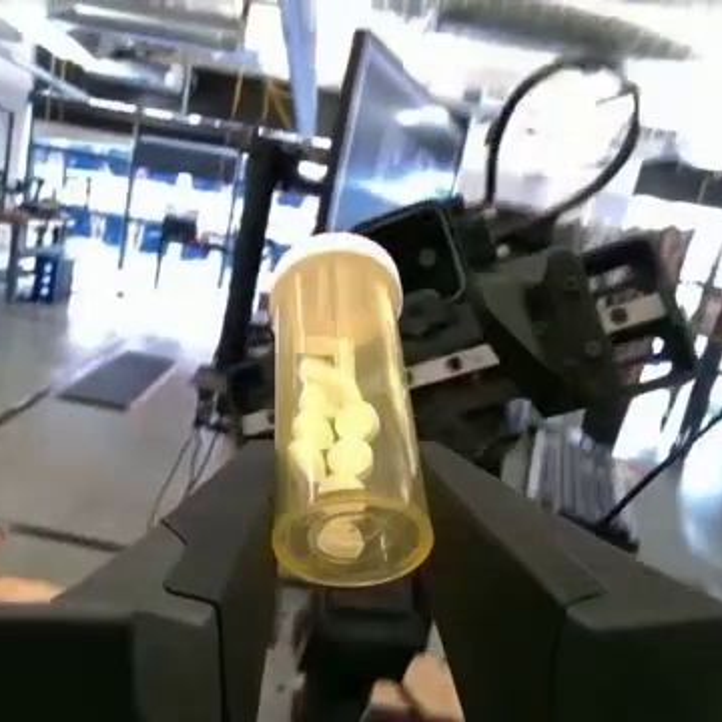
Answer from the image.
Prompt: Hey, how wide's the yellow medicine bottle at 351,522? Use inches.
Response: 0.8 in.

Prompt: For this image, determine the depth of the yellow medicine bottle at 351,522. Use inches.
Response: 3.5 in.

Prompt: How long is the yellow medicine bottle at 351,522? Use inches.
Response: 2.4 in.

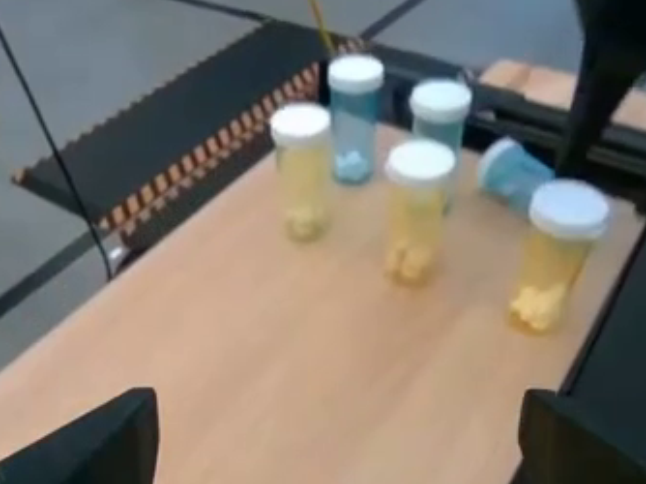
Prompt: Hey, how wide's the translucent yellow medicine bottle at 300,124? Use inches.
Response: 0.9 in.

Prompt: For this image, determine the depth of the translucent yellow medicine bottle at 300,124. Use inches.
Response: 10.7 in.

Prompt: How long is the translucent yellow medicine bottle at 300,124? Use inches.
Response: 2.6 in.

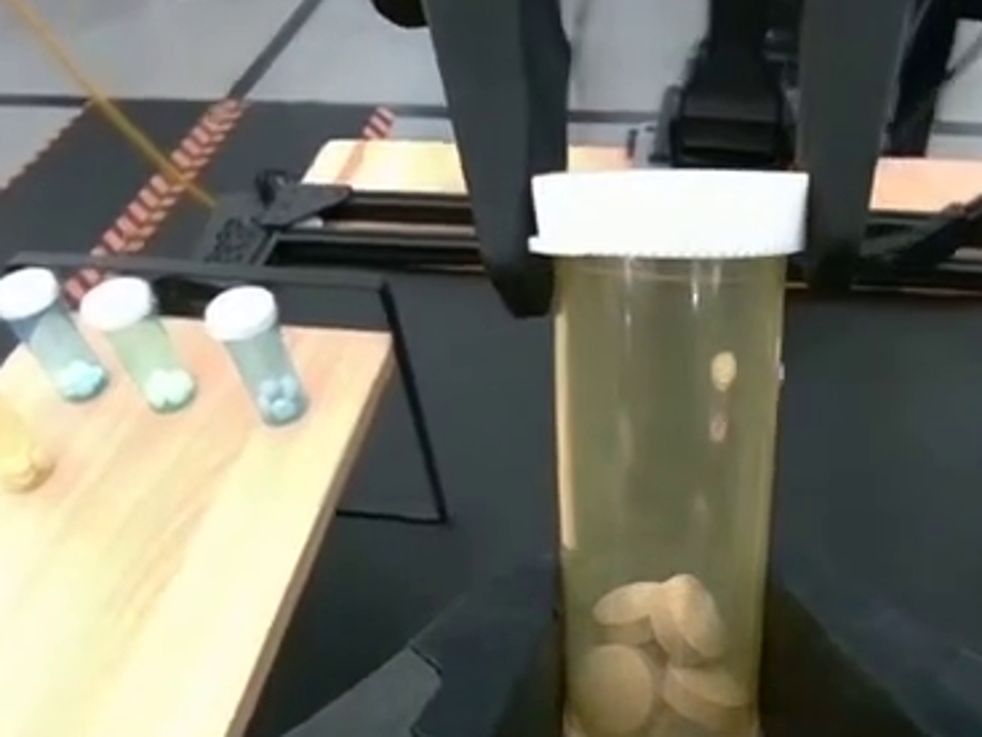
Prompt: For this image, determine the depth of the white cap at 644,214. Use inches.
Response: 3.0 in.

